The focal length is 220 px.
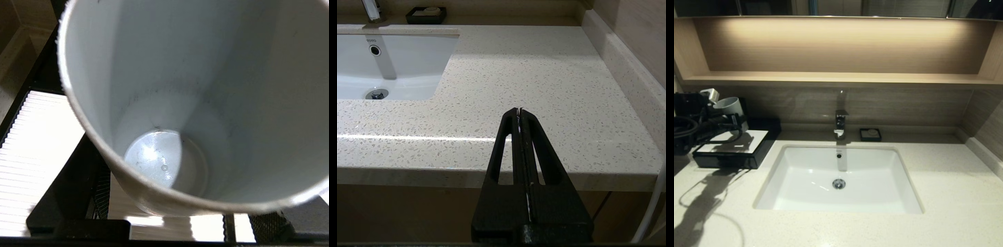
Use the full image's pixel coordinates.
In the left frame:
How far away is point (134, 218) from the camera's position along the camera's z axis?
6.69 inches

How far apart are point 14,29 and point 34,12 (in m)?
0.035

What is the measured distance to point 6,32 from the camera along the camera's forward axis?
26.4cm

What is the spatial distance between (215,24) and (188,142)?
79 mm

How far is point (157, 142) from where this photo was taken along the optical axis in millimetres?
149

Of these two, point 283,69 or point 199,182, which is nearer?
point 283,69

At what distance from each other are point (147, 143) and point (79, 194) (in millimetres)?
81

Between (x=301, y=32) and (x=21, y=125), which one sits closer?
(x=301, y=32)

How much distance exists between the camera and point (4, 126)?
0.620ft

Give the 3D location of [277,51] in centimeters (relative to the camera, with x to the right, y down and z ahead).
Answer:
(3.9, -2.5, 7.8)

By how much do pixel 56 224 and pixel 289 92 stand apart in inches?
3.33

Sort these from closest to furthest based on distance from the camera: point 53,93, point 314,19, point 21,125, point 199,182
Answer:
1. point 314,19
2. point 199,182
3. point 21,125
4. point 53,93

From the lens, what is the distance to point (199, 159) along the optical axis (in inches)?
5.61

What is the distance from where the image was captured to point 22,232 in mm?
150

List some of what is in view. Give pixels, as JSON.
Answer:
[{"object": "empty cup", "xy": [210, 85]}]

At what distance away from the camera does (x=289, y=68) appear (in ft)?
0.250

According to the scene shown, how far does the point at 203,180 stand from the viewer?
0.448 feet

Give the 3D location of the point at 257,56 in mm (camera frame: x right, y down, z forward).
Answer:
(35, -25, 86)
